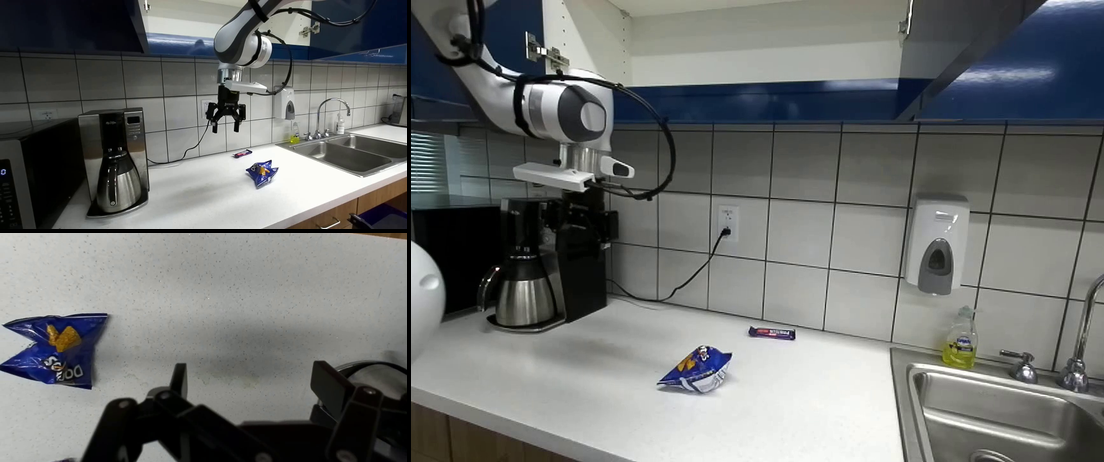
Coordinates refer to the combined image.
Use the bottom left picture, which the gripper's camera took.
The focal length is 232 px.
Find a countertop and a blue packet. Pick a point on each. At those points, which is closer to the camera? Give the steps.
Countertop: pixel (222, 296), depth ≈ 42.1 cm
Blue packet: pixel (73, 350), depth ≈ 37.3 cm
Comparison: 37.3 < 42.1
Answer: blue packet
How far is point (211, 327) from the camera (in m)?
0.439
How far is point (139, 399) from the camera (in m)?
0.473
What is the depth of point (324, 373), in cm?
14.0
